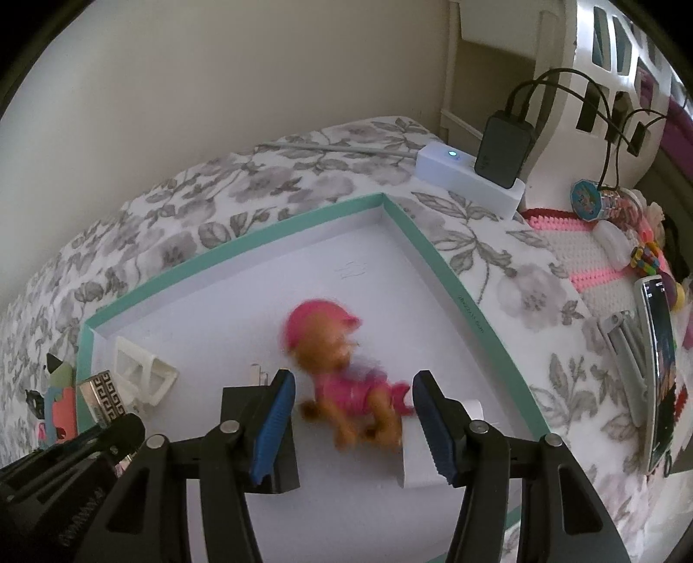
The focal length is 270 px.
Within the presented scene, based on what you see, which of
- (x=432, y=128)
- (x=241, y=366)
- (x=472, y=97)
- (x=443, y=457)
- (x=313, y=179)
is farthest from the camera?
(x=432, y=128)

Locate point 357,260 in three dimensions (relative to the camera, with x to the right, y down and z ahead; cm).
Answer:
(0.5, -3.3, 19.5)

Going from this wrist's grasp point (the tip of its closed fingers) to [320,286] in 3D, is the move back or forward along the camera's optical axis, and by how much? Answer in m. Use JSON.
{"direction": "forward", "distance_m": 0.055}

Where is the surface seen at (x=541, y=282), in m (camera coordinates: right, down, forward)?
(0.160, -0.020, 0.182)

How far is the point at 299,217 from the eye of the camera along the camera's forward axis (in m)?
0.183

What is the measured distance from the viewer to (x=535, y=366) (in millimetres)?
147

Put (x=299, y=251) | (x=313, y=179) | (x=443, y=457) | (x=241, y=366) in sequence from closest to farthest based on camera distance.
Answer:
(x=443, y=457)
(x=241, y=366)
(x=299, y=251)
(x=313, y=179)

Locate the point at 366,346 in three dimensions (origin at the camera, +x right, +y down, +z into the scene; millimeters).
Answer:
(9, 25, 161)

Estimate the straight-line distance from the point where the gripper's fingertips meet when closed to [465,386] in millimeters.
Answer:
70

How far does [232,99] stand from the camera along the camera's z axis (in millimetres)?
278

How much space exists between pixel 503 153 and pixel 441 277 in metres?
0.137

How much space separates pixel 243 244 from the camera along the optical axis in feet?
0.588

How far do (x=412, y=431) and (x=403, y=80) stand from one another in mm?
490

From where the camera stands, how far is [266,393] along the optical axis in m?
0.092

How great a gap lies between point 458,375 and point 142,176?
0.507m

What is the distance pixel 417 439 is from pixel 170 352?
0.173 meters

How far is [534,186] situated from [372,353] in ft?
0.833

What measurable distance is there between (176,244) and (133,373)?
13.3 cm

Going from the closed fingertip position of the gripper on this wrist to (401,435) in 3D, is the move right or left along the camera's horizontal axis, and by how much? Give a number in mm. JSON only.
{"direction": "right", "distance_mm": 21}

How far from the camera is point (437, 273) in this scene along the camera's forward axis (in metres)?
0.167

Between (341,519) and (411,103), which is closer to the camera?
(341,519)

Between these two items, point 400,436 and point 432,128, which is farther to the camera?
point 432,128

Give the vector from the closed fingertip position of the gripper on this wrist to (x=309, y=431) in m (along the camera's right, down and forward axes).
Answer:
(-0.025, 0.033, 0.006)

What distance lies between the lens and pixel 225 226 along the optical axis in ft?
0.709

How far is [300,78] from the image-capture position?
28.6 cm

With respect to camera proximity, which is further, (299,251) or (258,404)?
(299,251)

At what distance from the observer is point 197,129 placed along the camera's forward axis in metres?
0.291
